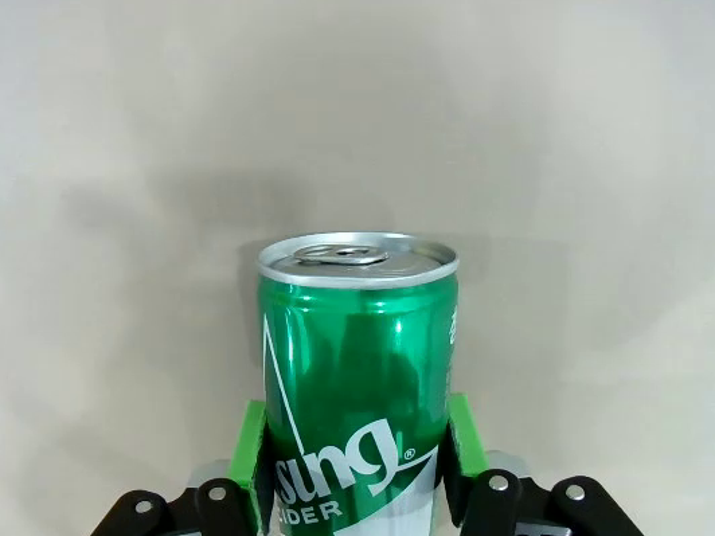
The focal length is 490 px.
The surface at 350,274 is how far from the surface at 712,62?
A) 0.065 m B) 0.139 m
B)
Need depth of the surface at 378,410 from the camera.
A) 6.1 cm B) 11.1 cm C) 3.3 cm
B)
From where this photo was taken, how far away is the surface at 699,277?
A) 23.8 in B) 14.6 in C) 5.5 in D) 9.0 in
C)
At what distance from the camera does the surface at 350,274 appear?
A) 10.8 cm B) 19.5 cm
A)
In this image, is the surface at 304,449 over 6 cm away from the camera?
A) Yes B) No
A)
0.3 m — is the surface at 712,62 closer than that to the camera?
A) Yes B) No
A)
